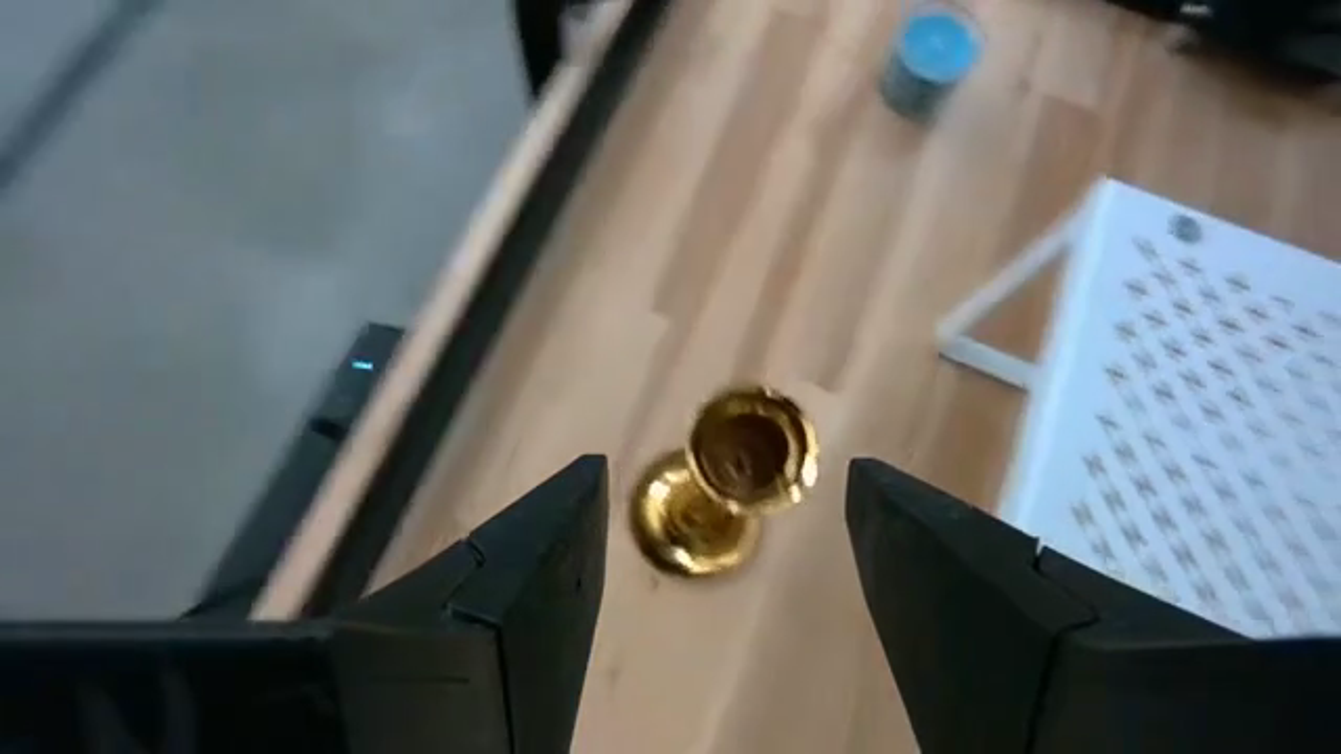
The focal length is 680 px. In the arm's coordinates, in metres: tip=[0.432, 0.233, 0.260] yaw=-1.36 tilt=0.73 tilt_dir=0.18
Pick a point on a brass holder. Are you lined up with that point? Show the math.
Brass holder: at (742, 472)
Where the gripper would land if it went straight down: (683, 603)
Offset right in the picture ≈ 0.008 m
Offset up in the picture ≈ 0.020 m
Picture right, in the arm's axes = (cos(yaw), sin(yaw)) = (cos(-1.36), sin(-1.36)) = (0.209, -0.978)
Picture up, in the arm's axes = (-sin(yaw), cos(yaw)) = (0.978, 0.209)
Move = offset right * picture right + offset up * picture up = 0.008 * (0.209, -0.978) + 0.020 * (0.978, 0.209) = (0.021, -0.004) m
Goal = tip + move = (0.432, 0.233) + (0.021, -0.004) = (0.453, 0.229) m
Distance to move = sqrt(0.021^2 + (-0.004)^2) = 0.021 m
Lined up (within 0.02 m)? 0.021 >= 0.02, so no
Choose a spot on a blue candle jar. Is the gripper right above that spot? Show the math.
Blue candle jar: at (937, 42)
Where the gripper would land if it went straight down: (683, 603)
Offset right in the picture ≈ 0.146 m
Offset up in the picture ≈ 0.306 m
Picture right, in the arm's axes = (cos(yaw), sin(yaw)) = (cos(-1.36), sin(-1.36)) = (0.209, -0.978)
Picture up, in the arm's axes = (-sin(yaw), cos(yaw)) = (0.978, 0.209)
Move = offset right * picture right + offset up * picture up = 0.146 * (0.209, -0.978) + 0.306 * (0.978, 0.209) = (0.330, -0.079) m
Goal = tip + move = (0.432, 0.233) + (0.330, -0.079) = (0.762, 0.154) m
Distance to move = sqrt(0.330^2 + (-0.079)^2) = 0.339 m
Lined up (within 0.02 m)? 0.339 >= 0.02, so no
